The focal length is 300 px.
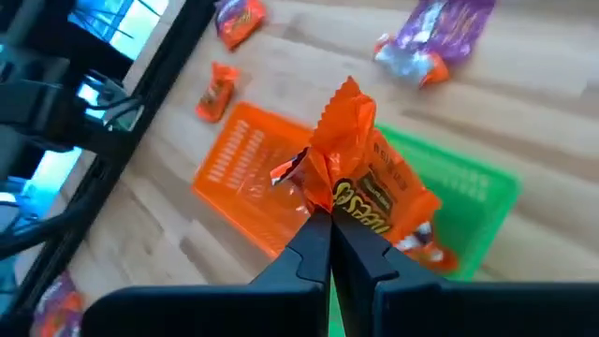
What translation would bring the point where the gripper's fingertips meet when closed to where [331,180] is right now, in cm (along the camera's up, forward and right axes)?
(1.5, -0.5, -0.2)

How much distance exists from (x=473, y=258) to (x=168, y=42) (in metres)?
0.573

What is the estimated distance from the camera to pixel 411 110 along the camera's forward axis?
0.952 feet

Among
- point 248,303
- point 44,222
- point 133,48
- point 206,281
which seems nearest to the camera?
point 248,303

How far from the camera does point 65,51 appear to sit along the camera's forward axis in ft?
2.257

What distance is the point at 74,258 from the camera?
1.729 ft

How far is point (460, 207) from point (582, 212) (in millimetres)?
76

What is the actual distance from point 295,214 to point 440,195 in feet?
0.470

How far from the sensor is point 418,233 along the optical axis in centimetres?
23.3

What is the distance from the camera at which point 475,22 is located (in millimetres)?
278

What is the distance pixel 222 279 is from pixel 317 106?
0.226 metres

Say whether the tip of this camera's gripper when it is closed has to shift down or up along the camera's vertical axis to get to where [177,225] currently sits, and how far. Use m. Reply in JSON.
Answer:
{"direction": "down", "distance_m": 0.056}

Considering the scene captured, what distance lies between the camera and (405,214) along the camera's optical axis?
13.1 cm

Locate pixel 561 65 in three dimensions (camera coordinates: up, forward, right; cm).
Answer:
(8.2, 23.7, 20.0)

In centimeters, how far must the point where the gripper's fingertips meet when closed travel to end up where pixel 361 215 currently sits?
1.2

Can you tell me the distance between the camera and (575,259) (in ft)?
0.662

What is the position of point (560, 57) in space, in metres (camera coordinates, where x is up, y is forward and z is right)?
(0.089, 0.239, 0.201)

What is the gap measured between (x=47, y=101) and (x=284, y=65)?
0.333m

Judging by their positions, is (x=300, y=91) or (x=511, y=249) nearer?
(x=511, y=249)

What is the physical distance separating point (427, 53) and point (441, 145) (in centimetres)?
8.7

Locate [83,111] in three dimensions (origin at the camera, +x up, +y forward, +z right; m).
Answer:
(0.091, 0.468, -0.346)

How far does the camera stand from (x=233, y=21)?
1.526 feet

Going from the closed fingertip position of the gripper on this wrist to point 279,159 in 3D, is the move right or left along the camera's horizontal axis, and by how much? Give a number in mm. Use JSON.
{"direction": "left", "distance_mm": 42}

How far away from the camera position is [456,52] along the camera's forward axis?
27.8cm

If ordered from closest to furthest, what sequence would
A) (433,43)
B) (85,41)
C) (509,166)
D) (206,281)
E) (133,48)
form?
(509,166) → (433,43) → (206,281) → (85,41) → (133,48)

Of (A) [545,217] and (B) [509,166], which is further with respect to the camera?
(B) [509,166]
